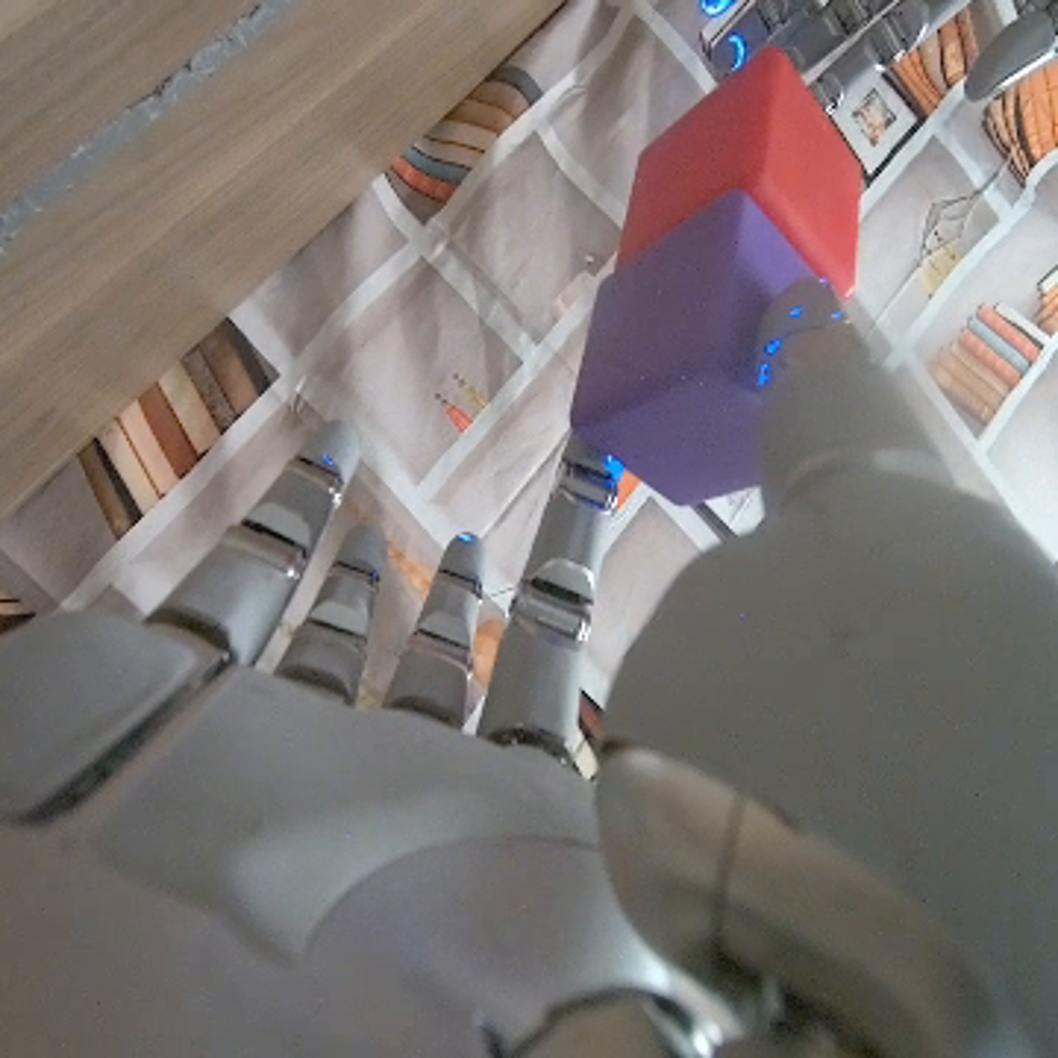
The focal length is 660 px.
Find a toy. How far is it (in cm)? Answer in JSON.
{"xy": [721, 283], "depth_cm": 12.3}
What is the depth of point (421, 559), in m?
0.576
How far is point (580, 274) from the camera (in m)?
0.641
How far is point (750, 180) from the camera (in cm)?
13.0
